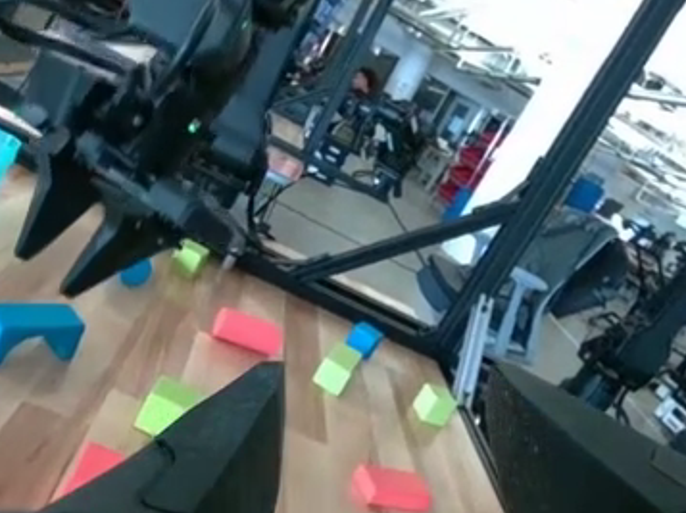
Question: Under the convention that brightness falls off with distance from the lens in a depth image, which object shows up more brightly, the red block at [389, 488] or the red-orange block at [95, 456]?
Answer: the red-orange block

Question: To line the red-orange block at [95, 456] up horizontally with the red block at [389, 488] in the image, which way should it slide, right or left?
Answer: right

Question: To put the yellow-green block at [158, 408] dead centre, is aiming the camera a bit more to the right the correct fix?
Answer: no

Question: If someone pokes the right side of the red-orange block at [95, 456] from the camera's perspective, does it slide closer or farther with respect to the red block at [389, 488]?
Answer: farther

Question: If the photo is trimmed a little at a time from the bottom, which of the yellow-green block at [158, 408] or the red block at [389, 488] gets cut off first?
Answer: the red block

